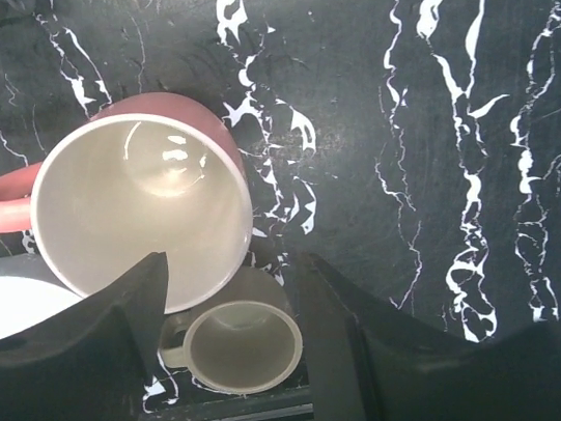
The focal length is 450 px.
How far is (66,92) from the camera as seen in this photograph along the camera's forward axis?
0.773ft

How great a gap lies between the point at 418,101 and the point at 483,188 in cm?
7.4

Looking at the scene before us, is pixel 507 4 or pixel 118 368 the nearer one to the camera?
pixel 118 368

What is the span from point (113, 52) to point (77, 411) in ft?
0.692

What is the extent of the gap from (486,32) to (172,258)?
0.208 metres

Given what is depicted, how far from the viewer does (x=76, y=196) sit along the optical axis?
0.184m

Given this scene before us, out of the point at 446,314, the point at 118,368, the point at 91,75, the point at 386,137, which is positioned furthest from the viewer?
the point at 446,314

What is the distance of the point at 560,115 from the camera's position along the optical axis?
0.922ft

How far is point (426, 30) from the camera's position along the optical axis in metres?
0.250

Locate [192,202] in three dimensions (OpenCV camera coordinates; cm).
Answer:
(-5.0, -0.4, 25.0)

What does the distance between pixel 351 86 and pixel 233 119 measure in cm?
6.9

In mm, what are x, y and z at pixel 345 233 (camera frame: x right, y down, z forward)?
(41, 15, 294)

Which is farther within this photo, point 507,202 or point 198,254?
point 507,202

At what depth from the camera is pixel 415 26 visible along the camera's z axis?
0.816ft

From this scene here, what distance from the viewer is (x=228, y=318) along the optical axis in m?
0.299

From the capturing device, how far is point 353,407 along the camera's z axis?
82mm

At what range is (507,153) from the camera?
28.7cm

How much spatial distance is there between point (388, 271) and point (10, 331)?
9.04 inches

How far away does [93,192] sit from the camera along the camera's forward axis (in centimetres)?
20.3

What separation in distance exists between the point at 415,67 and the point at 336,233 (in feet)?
0.357

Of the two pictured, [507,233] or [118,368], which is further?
[507,233]

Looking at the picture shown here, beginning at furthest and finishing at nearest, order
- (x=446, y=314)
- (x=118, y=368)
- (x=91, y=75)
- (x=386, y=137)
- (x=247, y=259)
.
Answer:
(x=446, y=314) → (x=247, y=259) → (x=386, y=137) → (x=91, y=75) → (x=118, y=368)

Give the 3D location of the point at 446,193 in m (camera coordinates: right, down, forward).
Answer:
(0.103, -0.011, 0.292)
